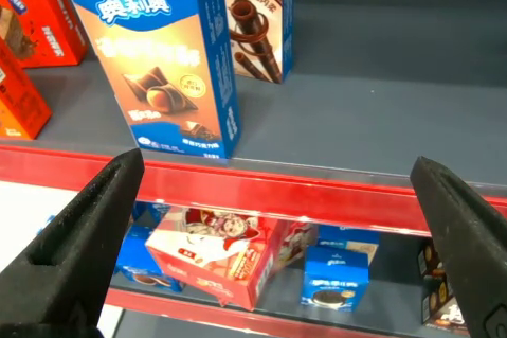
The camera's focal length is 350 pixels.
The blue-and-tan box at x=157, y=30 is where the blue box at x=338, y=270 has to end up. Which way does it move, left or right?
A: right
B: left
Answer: B
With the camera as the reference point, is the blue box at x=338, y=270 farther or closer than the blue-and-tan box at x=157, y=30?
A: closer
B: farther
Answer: B
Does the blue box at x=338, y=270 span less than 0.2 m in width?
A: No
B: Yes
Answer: B
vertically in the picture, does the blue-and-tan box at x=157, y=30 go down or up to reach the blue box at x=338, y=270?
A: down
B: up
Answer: A
